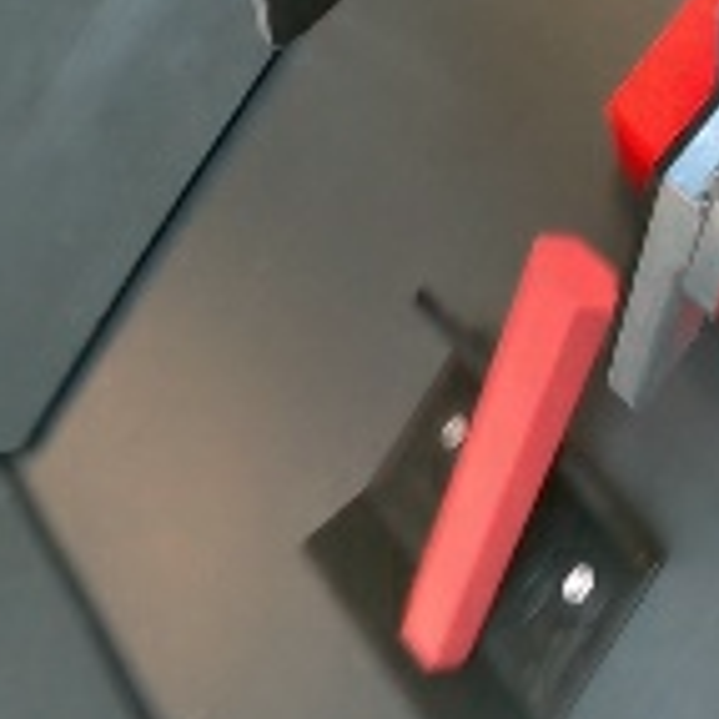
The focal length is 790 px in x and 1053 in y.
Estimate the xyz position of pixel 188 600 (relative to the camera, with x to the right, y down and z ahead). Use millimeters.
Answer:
(-89, 95, 424)

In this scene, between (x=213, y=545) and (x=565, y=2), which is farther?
(x=213, y=545)

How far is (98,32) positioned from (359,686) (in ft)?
0.941

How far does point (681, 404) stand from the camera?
1.110 feet

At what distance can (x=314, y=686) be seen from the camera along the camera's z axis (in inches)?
15.38

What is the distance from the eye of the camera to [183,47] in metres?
0.430

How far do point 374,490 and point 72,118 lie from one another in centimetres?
22.3

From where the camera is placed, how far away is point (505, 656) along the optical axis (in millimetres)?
349

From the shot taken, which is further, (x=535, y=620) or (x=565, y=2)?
(x=565, y=2)

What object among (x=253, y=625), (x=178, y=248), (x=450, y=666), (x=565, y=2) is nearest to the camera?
(x=450, y=666)

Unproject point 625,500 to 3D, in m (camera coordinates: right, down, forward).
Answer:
(0.119, 0.047, 0.344)

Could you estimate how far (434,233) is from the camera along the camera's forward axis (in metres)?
0.394

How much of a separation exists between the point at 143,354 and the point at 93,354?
3.5cm

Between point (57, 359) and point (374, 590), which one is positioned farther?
point (57, 359)

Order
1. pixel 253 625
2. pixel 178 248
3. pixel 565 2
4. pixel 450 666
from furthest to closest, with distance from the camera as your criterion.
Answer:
pixel 178 248, pixel 253 625, pixel 565 2, pixel 450 666

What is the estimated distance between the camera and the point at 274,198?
1.422 ft

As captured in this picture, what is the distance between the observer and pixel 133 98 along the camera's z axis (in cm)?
43.2

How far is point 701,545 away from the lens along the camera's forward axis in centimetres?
32.9

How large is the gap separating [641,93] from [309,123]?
0.613 feet

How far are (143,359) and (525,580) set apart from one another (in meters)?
0.234

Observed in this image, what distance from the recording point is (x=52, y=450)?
18.57 inches

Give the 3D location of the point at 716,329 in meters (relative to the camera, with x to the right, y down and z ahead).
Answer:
(0.158, -0.010, 0.336)

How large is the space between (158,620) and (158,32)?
9.31 inches
